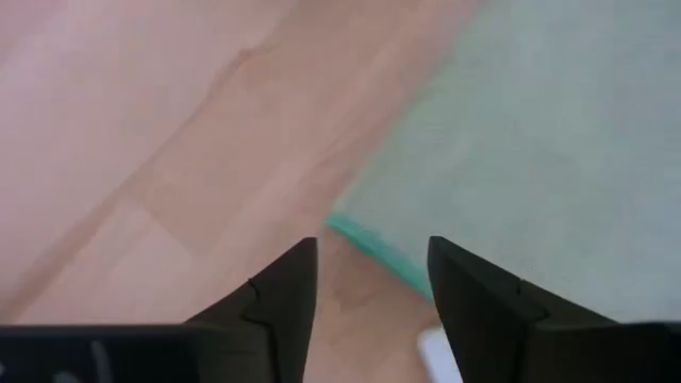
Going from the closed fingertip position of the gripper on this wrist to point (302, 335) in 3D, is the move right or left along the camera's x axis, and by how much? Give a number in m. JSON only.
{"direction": "left", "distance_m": 0.020}

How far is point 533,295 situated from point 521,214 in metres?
0.10

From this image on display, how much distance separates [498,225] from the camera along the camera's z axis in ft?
0.51

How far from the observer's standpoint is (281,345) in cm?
6.5

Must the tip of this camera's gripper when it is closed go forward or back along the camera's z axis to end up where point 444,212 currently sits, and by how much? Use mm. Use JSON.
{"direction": "forward", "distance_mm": 48}

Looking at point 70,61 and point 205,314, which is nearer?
point 205,314

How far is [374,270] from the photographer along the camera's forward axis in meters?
0.16

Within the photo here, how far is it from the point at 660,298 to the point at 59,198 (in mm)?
281

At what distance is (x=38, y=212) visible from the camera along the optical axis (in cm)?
16.5

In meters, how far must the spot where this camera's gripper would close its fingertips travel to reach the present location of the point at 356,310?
0.06

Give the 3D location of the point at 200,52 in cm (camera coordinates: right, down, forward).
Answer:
(-7.0, -7.0, 16.9)

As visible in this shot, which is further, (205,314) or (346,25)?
(346,25)

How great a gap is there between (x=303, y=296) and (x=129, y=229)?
12.2cm

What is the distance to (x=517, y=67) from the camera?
16.2 cm

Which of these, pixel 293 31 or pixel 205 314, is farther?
pixel 293 31

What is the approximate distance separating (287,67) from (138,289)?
0.415 feet

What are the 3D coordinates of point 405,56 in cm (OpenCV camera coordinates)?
(3.0, -6.6, 16.4)

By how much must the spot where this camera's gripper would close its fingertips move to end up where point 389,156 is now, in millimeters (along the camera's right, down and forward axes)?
(12, -36, 51)

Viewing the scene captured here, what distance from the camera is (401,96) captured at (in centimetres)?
16.3

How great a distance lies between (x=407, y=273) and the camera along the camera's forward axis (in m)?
0.15

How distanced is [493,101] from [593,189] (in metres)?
0.06

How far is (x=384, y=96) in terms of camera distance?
0.16 metres

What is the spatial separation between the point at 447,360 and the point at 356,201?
0.08 m

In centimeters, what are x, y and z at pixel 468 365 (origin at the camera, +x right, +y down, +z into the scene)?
(2.9, 4.0, 8.0)

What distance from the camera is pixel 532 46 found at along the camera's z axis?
0.16 metres
